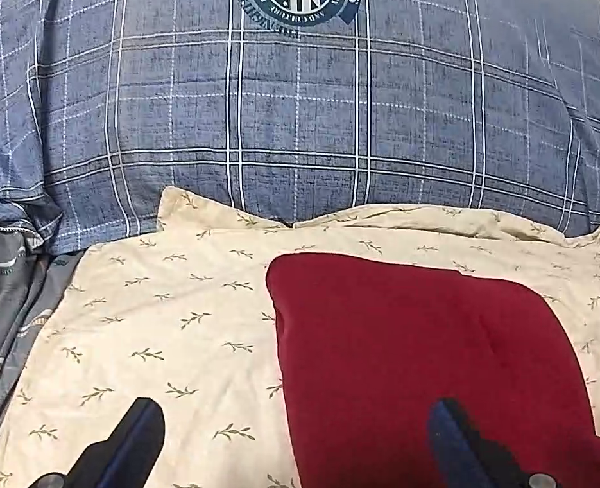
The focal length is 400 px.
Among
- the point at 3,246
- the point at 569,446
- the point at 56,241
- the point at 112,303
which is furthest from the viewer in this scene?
the point at 56,241

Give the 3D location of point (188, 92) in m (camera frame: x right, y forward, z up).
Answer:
(-0.134, 0.448, 0.188)

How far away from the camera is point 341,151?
0.464 meters

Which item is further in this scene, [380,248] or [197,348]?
[380,248]

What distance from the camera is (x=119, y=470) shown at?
7.2 centimetres

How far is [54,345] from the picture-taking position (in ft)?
0.944

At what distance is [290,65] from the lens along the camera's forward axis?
45.0cm

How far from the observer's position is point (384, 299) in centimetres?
23.8

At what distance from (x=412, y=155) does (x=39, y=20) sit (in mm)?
542

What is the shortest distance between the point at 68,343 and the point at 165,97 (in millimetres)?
309

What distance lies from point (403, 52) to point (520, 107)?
17.7 centimetres

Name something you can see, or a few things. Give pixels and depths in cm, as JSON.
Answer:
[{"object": "cream leaf-print cloth", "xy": [162, 338], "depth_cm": 29.4}, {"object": "blue plaid pillow", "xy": [289, 120], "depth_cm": 45.8}, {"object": "folded dark red garment", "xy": [418, 388], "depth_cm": 18.9}]

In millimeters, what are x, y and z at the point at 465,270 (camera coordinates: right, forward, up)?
(180, 405, -25)

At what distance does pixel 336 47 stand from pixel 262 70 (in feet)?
0.314

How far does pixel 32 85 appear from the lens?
0.398 m

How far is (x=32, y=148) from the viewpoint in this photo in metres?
0.409

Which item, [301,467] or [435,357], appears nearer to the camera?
[301,467]

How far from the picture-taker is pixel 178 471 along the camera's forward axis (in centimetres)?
19.7
